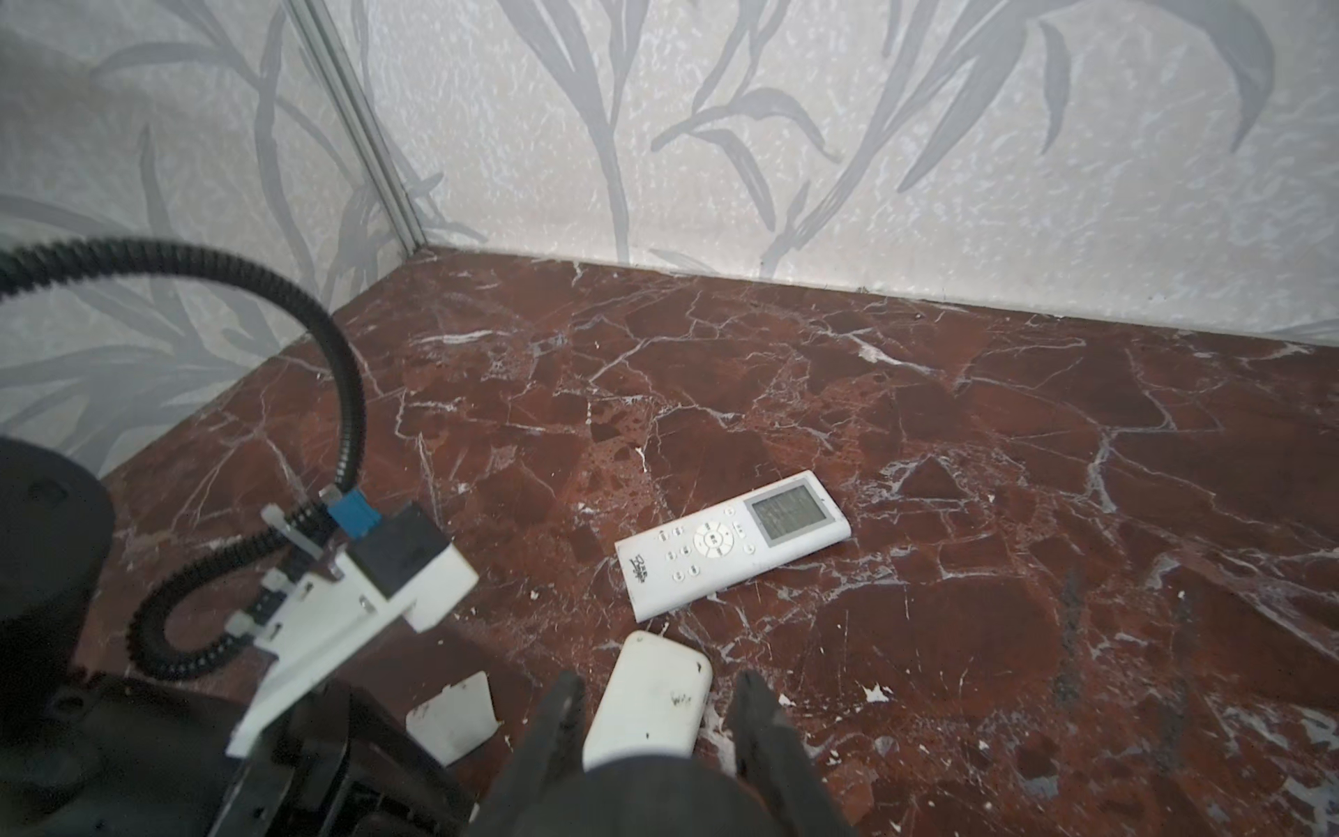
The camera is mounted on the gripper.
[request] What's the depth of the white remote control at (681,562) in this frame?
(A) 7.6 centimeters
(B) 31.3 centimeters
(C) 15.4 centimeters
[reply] B
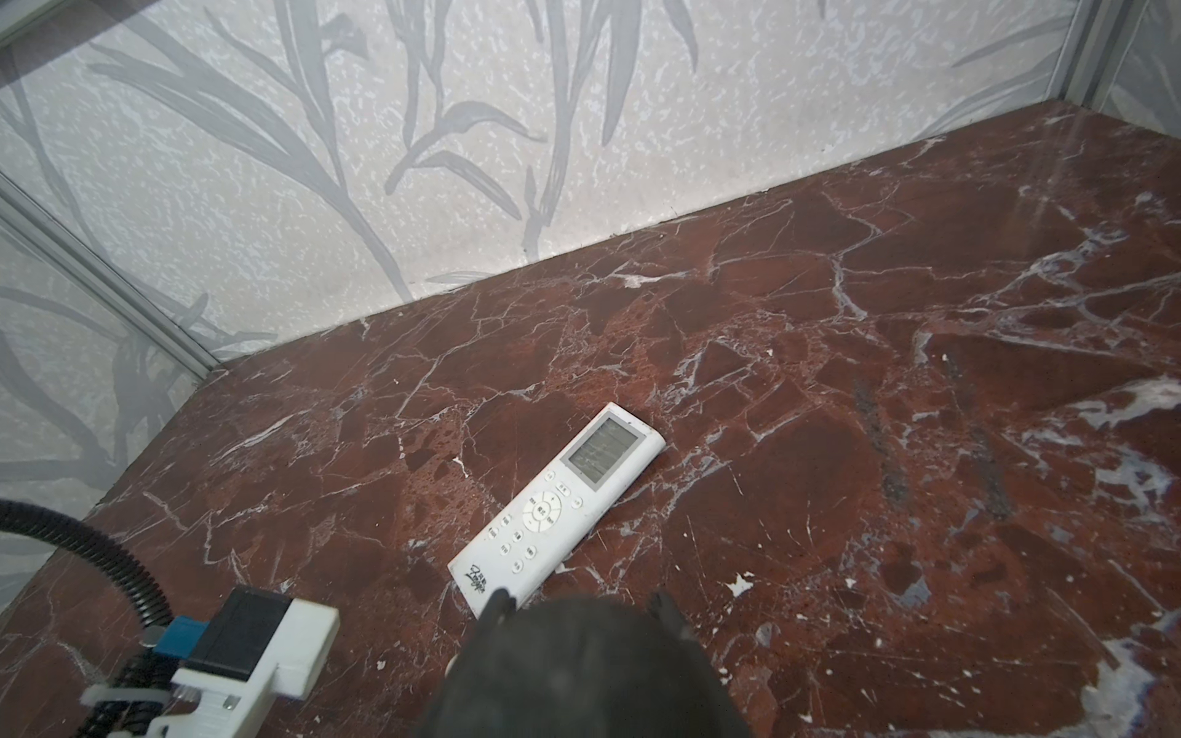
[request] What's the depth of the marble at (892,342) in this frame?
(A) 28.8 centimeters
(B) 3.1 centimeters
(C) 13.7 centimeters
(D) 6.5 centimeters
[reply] A
